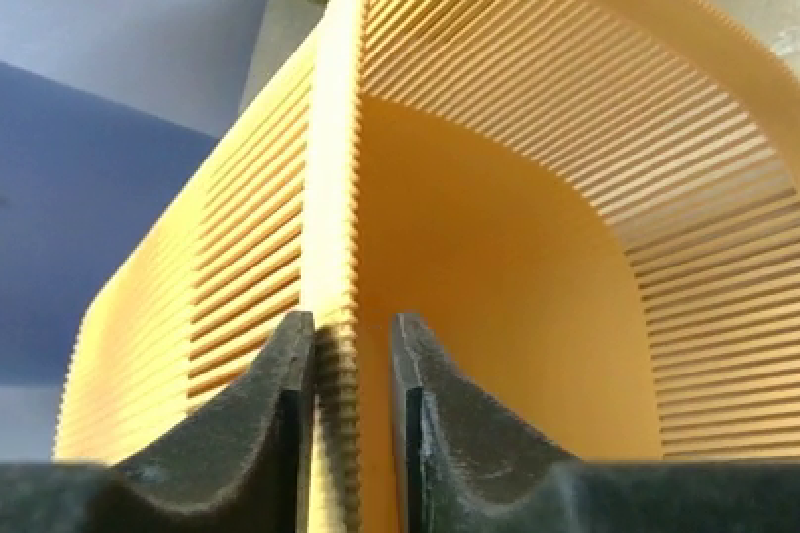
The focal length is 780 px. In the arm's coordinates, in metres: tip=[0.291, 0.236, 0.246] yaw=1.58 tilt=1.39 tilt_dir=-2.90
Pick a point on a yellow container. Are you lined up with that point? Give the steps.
Yellow container: at (517, 143)
Spot straight below the gripper: (794, 416)
Offset right in the image ≈ -0.036 m
Offset up in the image ≈ 0.089 m
Image right, in the arm's axes = (cos(yaw), sin(yaw)) = (cos(1.58), sin(1.58)) = (-0.009, 1.000)
Image up, in the arm's axes = (-sin(yaw), cos(yaw)) = (-1.000, -0.009)
Move = offset right · image right + offset up · image up = -0.036 · (-0.009, 1.000) + 0.089 · (-1.000, -0.009) = (-0.089, -0.037) m
New position = tip + move = (0.291, 0.236) + (-0.089, -0.037) = (0.202, 0.199) m
Length of the move = √((-0.089)² + (-0.037)²) = 0.096 m
Lined up (within 0.02 m)? 0.096 ≥ 0.02, so no
